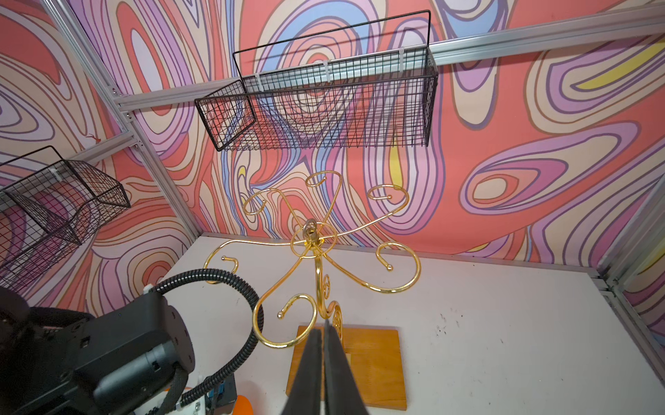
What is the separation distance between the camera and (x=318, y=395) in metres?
0.062

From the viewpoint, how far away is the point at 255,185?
72.7 centimetres

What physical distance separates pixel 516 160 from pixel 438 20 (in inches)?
11.88

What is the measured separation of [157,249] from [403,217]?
0.808 metres

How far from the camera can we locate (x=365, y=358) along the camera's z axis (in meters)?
0.456

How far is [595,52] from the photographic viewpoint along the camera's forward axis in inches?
14.27

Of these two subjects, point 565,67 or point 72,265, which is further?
point 72,265

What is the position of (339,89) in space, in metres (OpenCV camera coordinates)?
(0.040, -0.240, 0.506)

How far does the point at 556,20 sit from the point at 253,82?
523 mm

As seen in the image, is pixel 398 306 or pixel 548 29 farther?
pixel 398 306

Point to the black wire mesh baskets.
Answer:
(324, 108)

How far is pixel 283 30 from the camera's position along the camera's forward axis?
47.6 cm

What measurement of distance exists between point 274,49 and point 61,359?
543mm

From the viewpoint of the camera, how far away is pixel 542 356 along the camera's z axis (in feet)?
1.378

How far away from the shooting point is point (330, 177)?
638 mm

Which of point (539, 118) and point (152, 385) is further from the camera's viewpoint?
point (539, 118)

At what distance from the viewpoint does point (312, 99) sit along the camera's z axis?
534 mm

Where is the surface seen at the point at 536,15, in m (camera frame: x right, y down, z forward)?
(0.329, -0.274, 0.355)
